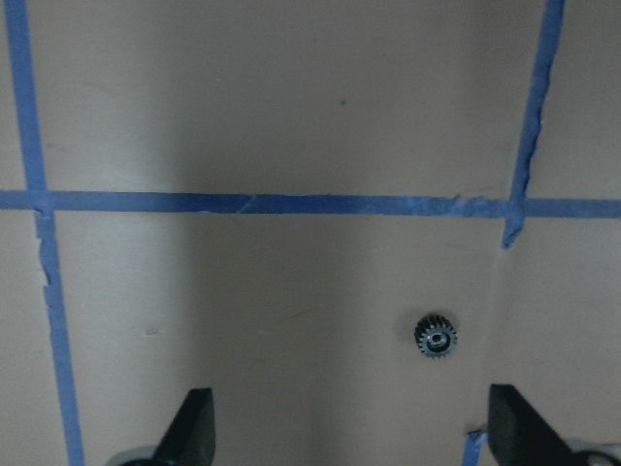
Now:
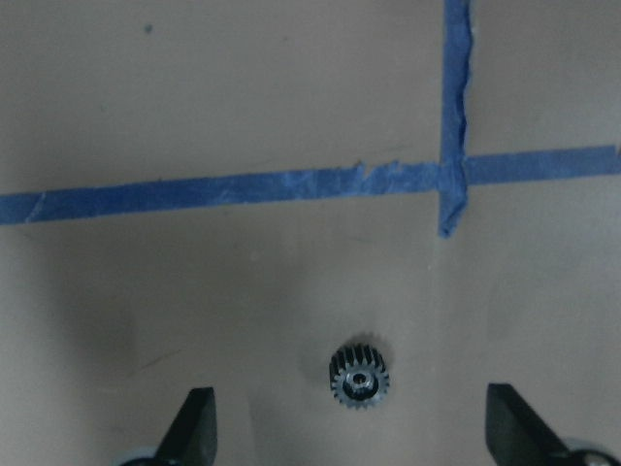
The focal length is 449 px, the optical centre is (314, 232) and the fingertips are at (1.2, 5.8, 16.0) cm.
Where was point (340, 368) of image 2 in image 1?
[426, 329]
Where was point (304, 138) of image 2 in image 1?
[424, 176]
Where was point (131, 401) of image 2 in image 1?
[274, 340]
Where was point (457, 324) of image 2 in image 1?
[504, 308]
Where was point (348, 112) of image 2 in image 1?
[455, 162]
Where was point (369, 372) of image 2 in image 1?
[444, 333]
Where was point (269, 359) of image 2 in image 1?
[375, 319]
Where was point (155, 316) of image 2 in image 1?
[305, 283]
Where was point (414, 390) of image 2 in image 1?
[470, 351]
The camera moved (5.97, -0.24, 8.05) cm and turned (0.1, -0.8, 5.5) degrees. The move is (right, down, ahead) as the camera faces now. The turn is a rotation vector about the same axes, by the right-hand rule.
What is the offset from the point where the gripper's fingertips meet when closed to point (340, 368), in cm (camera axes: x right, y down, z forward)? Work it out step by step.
Match in image 1: (426, 329)
Lens distortion: small
With the camera's turn undone = (426, 329) rotated by (-0.1, 0.8, -5.5) degrees = (442, 319)
Disparity in x = 442 − 340 = 102 px
Pixels from centre = 442 − 314 = 128 px
Depth = (focal length × move right − pixels from centre × move ahead) ÷ disparity = (449 × 5.97 − 128 × 8.05) ÷ 102 = (2680.53 − 1030.4) ÷ 102 = 1650.13 ÷ 102 = 16.2 cm
Right of the camera = (x − centre x) × depth ÷ focal length = (340 − 314) × 16.2 ÷ 449 = 0.9 cm
Down from the camera = (y − centre y) × depth ÷ focal length = (368 − 232) × 16.2 ÷ 449 = 4.9 cm
Offset = (right, down, depth) − fingertips = (0.9, 4.9, 16.2) − (1.2, 5.8, 16.0) = (-0.3, -0.9, 0.2) cm
Is that point where the fingertips would close? yes
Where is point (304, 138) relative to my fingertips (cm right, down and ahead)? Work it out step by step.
Match in image 1: (424, 176)
Lens distortion: small
With the camera's turn undone = (424, 176) rotated by (-0.1, 0.8, -5.5) degrees = (425, 166)
Disparity in x = 425 − 304 = 121 px
Pixels from centre = 425 − 314 = 111 px
Depth = (focal length × move right − pixels from centre × move ahead) ÷ disparity = (449 × 5.97 − 111 × 8.05) ÷ 121 = (2680.53 − 893.55) ÷ 121 = 1786.98 ÷ 121 = 14.8 cm
Right of the camera = (x − centre x) × depth ÷ focal length = (304 − 314) × 14.8 ÷ 449 = -0.3 cm
Down from the camera = (y − centre y) × depth ÷ focal length = (138 − 232) × 14.8 ÷ 449 = -3.1 cm
Offset = (right, down, depth) − fingertips = (-0.3, -3.1, 14.8) − (1.2, 5.8, 16.0) = (-1.5, -8.9, -1.2) cm
Is that point where the fingertips would close? no
